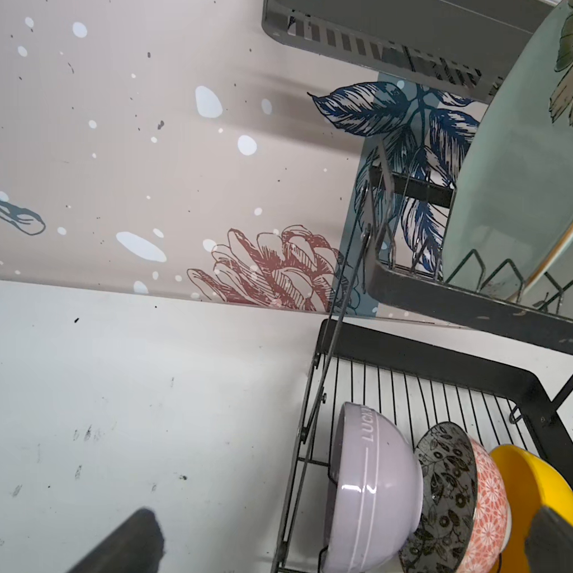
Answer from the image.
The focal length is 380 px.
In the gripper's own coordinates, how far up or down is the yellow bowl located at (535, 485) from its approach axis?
It's 15.4 cm down.
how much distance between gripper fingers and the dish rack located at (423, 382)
Estimated at 43.7 cm.
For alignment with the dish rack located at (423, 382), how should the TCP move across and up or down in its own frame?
It's 11.7 cm right and 22.7 cm down in the gripper's frame.
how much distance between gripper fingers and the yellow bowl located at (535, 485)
Estimated at 25.6 cm.
